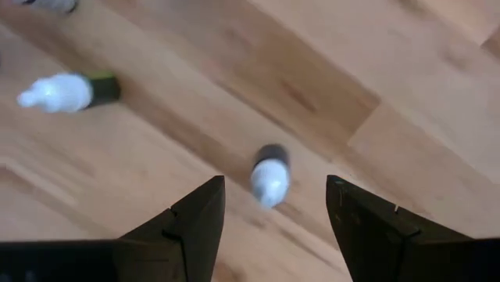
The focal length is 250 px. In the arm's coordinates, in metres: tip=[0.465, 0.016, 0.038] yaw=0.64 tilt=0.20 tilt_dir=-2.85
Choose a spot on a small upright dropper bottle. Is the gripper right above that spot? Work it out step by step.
Small upright dropper bottle: pixel (269, 174)
Going straight down, the gripper lands at: (278, 184)
Offset right in the image ≈ -0.005 m
Offset up in the image ≈ 0.004 m
Image right, in the arm's axes = (cos(yaw), sin(yaw)) = (cos(0.64), sin(0.64)) = (0.802, 0.597)
Image up, in the arm's axes = (-sin(yaw), cos(yaw)) = (-0.597, 0.802)
Move = offset right * image right + offset up * image up = -0.005 * (0.802, 0.597) + 0.004 * (-0.597, 0.802) = (-0.006, 0.000) m
New position = tip + move = (0.465, 0.016) + (-0.006, 0.000) = (0.459, 0.016) m
Length of the move = sqrt((-0.006)^2 + 0.000^2) = 0.006 m
Lined up (within 0.02 m)? 0.006 < 0.02, so yes
